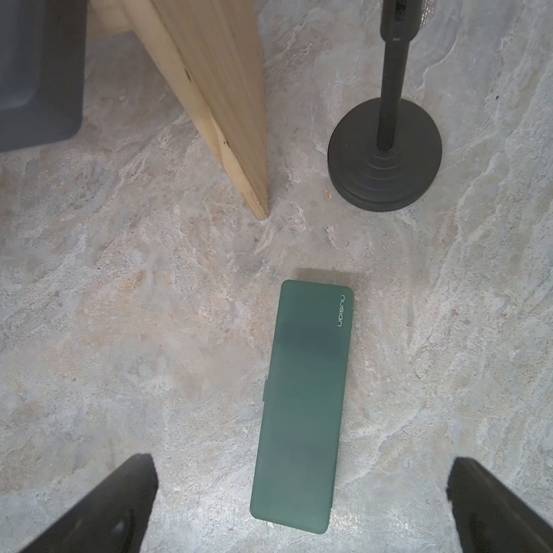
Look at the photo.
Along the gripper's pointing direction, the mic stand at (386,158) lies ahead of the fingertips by 266 mm.
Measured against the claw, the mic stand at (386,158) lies right.
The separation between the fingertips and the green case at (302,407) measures 193 mm.
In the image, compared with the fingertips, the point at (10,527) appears lower.
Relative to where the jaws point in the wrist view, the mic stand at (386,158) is 62 mm up.
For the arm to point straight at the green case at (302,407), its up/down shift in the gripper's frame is 125 mm down.
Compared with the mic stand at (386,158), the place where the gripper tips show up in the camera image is lower.
